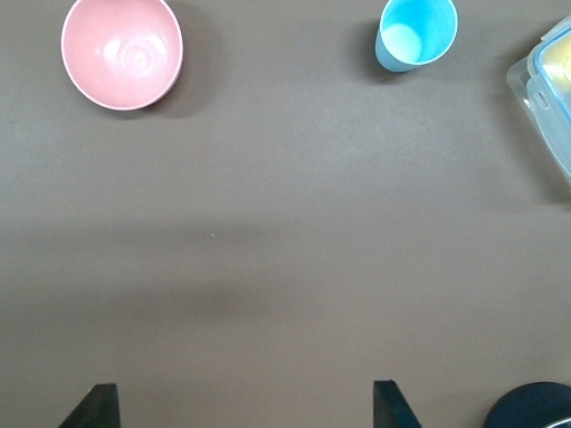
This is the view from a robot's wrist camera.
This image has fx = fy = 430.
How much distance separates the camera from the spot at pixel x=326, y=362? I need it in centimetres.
About 55.7 cm from the camera.
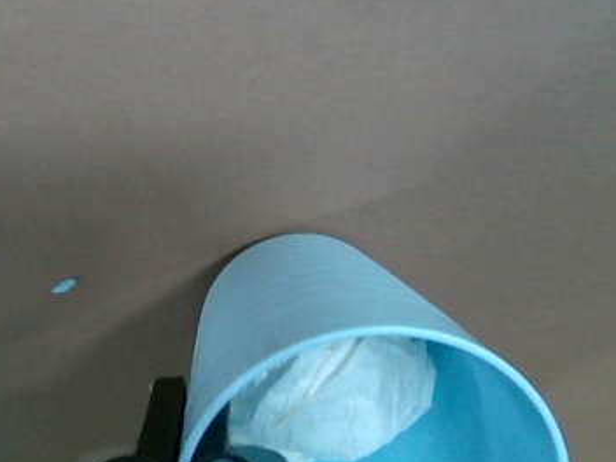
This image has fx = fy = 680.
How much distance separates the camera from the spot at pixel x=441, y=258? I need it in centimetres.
About 20.9 cm from the camera.
